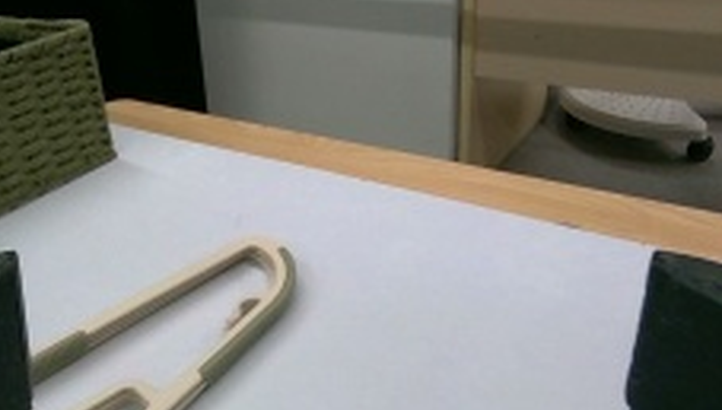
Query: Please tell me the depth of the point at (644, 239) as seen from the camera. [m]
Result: 0.483
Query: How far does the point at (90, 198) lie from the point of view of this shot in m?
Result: 0.537
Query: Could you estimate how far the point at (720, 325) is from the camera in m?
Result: 0.086
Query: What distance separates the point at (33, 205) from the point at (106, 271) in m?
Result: 0.141
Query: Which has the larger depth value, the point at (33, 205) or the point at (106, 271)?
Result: point at (33, 205)
